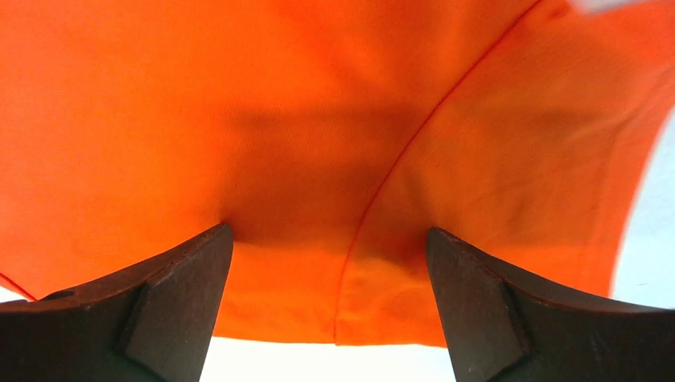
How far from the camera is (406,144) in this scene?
126mm

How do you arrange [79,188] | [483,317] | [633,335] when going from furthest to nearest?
[79,188], [483,317], [633,335]

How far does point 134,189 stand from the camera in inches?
5.51

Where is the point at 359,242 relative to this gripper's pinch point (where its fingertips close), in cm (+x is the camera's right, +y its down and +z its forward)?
(1.4, 0.4, 0.1)

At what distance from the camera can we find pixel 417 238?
0.148m

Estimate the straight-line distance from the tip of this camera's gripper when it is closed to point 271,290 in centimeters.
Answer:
4.5

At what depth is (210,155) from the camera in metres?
0.131

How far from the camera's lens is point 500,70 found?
0.366 feet

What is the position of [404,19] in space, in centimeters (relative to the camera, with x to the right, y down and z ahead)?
(2.1, -5.1, 10.3)

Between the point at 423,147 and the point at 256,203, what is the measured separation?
0.227 ft

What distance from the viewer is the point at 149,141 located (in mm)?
129

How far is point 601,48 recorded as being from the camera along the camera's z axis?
10.7 centimetres

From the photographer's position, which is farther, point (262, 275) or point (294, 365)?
point (294, 365)

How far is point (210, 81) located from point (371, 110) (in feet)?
0.182

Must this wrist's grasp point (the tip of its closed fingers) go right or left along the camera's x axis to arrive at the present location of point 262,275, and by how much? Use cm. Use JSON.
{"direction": "left", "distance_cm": 3.1}

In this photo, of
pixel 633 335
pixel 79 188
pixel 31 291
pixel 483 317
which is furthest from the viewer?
pixel 31 291

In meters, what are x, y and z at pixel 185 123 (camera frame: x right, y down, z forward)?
(-0.054, -0.024, 0.125)

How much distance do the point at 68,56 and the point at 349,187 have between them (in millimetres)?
106

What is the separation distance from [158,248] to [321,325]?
0.293ft

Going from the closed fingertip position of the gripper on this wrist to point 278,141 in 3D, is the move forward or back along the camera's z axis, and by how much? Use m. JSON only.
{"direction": "back", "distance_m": 0.023}

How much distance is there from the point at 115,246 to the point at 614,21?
0.207 m

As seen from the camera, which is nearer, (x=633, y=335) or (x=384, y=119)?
(x=633, y=335)

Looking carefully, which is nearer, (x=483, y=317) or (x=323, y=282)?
(x=483, y=317)

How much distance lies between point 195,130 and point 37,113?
58 millimetres

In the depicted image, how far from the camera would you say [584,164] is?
12.8 cm

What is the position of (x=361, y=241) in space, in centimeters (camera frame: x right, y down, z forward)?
(1.2, 2.2, 14.9)

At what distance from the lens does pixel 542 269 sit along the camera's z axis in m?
0.155
